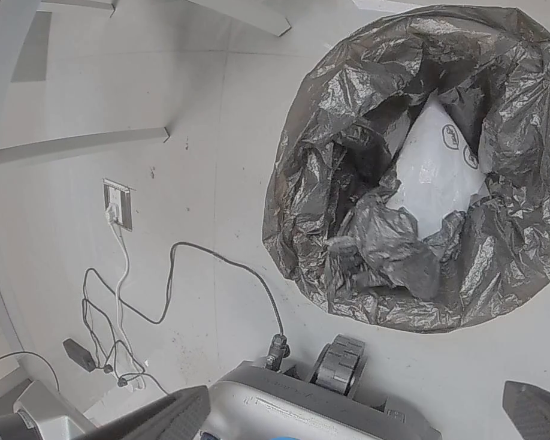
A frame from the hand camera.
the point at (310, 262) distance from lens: 26.0 cm
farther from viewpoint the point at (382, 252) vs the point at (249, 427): the point at (249, 427)
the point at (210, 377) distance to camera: 84.8 cm
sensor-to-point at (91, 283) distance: 105.0 cm
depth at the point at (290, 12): 45.5 cm
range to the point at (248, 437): 40.4 cm
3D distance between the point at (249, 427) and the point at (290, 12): 63.8 cm
